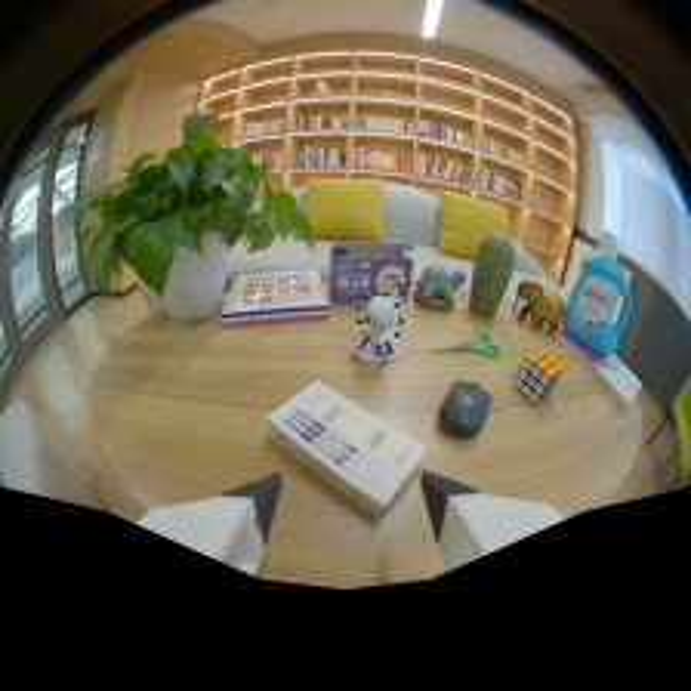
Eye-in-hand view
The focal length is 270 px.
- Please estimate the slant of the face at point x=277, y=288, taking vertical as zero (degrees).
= 89
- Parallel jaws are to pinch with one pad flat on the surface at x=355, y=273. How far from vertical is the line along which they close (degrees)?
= 88
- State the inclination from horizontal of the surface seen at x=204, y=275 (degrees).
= 73
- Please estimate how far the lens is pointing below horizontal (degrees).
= 34
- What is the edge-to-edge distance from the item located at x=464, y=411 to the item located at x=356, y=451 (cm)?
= 5
